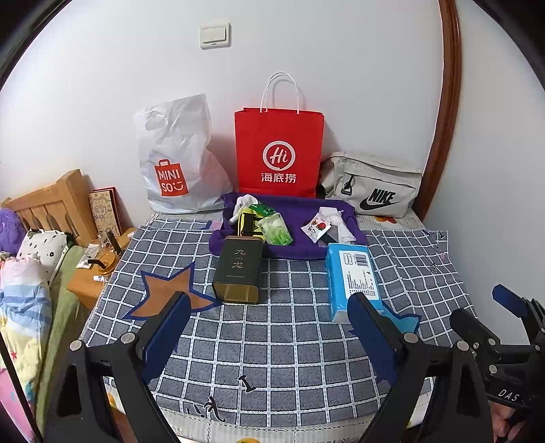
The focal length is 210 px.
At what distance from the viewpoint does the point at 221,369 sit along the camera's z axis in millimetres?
274

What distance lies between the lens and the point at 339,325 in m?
0.342

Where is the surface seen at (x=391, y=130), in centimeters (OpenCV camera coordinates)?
(42.3, -36.9, 56.3)

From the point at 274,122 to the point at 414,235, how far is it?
530 mm

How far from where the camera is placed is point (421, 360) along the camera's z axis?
5.2cm

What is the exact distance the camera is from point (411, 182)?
554 mm

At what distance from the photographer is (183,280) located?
401 mm

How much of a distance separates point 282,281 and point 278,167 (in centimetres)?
30.9

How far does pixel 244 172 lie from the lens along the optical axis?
56.3 cm

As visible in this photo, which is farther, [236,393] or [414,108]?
[414,108]

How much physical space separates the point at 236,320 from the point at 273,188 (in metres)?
0.382

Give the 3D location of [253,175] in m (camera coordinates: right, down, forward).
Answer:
(-0.044, -0.172, 0.569)

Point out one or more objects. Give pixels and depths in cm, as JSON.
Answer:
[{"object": "purple tray", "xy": [293, 218], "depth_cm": 57.0}, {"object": "brown star", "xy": [164, 293], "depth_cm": 37.2}, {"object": "small printed sachet", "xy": [317, 227], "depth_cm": 51.3}]

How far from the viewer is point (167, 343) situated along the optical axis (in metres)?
0.078

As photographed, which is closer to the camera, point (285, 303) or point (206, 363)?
point (206, 363)

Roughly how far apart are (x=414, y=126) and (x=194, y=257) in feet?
2.723

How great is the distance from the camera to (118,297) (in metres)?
0.341

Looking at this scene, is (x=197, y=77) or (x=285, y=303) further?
(x=197, y=77)
